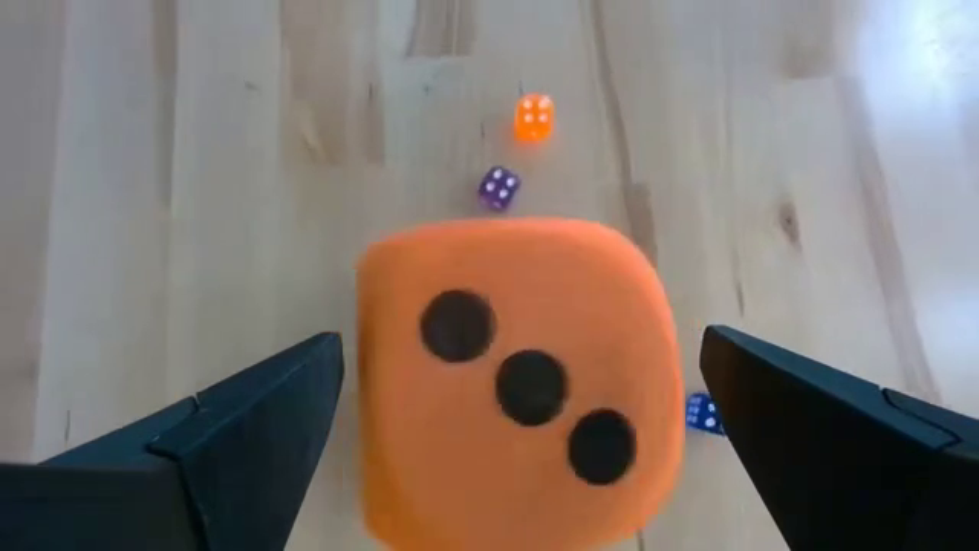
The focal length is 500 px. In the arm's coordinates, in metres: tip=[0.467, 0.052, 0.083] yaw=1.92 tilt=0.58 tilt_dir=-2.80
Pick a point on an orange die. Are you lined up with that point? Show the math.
Orange die: pixel (520, 384)
Where the gripper would land: (535, 356)
Error right in the picture ≈ -0.002 m
Error up in the picture ≈ -0.007 m
Picture right, in the arm's axes = (cos(yaw), sin(yaw)) = (cos(1.92), sin(1.92)) = (-0.342, 0.940)
Picture up, in the arm's axes = (-sin(yaw), cos(yaw)) = (-0.940, -0.342)
Move = error right × picture right + error up × picture up = -0.002 × (-0.342, 0.940) + (-0.007) × (-0.940, -0.342) = (0.007, 0.001) m
Target = tip + move = (0.467, 0.052) + (0.007, 0.001) = (0.474, 0.053) m
Distance to move = √(0.007² + 0.001²) = 0.007 m
Lined up (within 0.02 m)? 0.007 < 0.02, so yes
